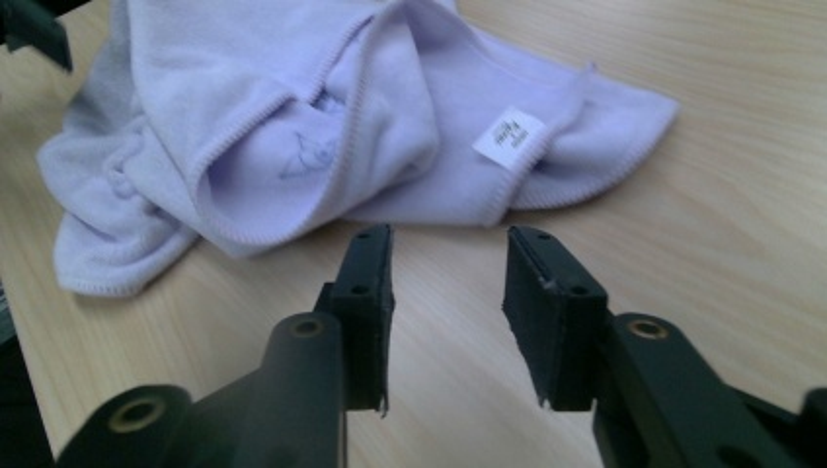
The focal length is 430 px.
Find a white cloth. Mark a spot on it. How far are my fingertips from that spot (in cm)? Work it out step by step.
Where the fingertips would meet: at (446, 258), depth ≈ 11.2 cm
White cloth: at (274, 116), depth ≈ 20.7 cm
Forward = object depth - fingertip depth = 20.7 - 11.2 = 9.5 cm
Right of the fingertips ≈ -7.7 cm
Down from the fingertips ≈ -6.4 cm
Straight-line distance = √(forward² + right² + down²) = √(9.5² + (-7.7)² + (-6.4)²) = 13.8 cm
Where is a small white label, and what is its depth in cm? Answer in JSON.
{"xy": [515, 129], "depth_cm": 21.5}
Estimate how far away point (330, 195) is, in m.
0.18
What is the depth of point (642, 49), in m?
0.24
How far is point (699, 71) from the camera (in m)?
0.22
